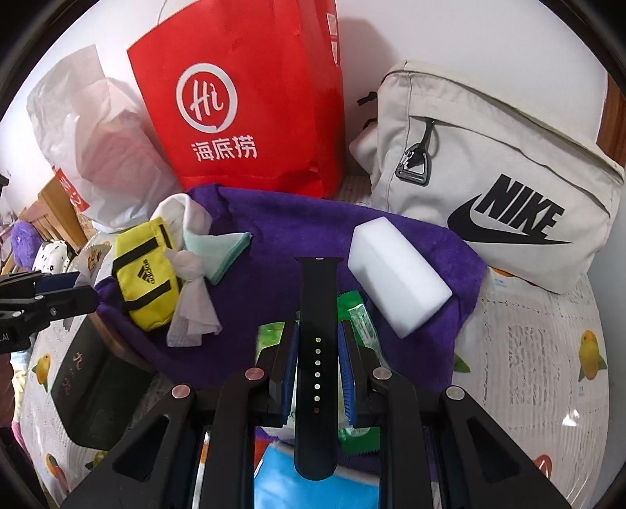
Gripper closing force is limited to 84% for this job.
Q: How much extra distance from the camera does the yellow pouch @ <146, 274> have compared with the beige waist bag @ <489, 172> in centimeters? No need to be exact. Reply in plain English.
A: The depth gap between the beige waist bag @ <489, 172> and the farther yellow pouch @ <146, 274> is 4 cm.
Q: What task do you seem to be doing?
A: Picking up or moving a black strap
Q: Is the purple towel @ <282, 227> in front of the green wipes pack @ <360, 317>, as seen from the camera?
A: No
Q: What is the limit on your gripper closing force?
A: The gripper closing force is limited to 84%.
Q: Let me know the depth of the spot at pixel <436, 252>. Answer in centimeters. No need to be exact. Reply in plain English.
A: The z-distance from the camera to the spot at pixel <436, 252> is 20 cm.
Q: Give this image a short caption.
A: A robot gripper holds a black strap above a cluttered tabletop.
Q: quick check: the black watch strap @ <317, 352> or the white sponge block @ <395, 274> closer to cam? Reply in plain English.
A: In the depth comparison of the black watch strap @ <317, 352> and the white sponge block @ <395, 274>, the closer one is the black watch strap.
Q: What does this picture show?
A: Your gripper holds a black strap over a cluttered table with a purple cloth, bags, packets and a white block.
